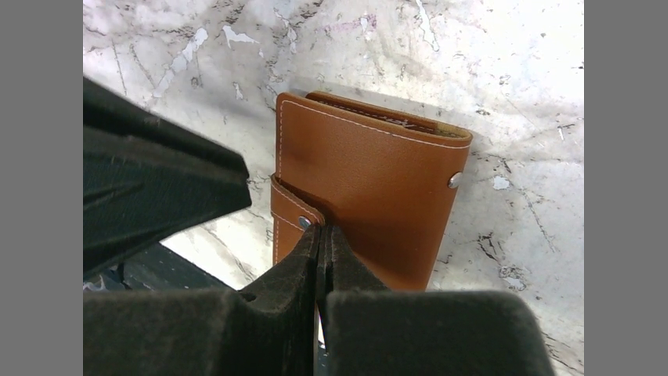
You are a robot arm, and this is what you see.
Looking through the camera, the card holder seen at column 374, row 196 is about thirteen centimetres away.
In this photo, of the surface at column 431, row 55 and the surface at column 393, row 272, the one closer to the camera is the surface at column 431, row 55.
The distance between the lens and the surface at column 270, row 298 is seven centimetres.
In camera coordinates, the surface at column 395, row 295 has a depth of three centimetres.
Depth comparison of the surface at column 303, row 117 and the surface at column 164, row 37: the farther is the surface at column 164, row 37.
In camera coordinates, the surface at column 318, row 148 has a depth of fourteen centimetres.
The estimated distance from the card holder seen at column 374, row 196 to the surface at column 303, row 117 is four centimetres.
